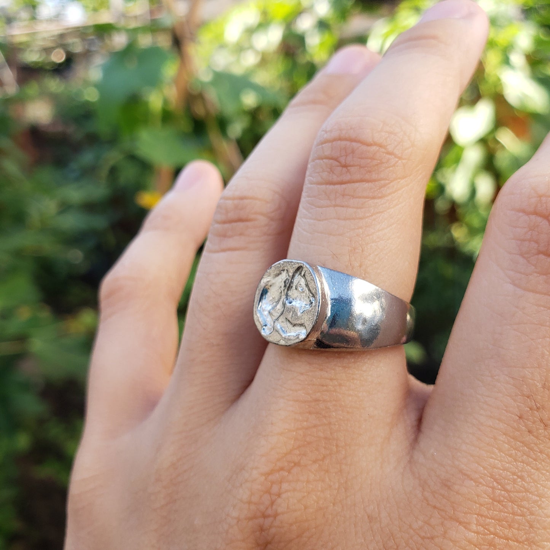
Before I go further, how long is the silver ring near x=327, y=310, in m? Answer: around 0.022 m
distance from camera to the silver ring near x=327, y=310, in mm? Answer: Approximately 97 mm.
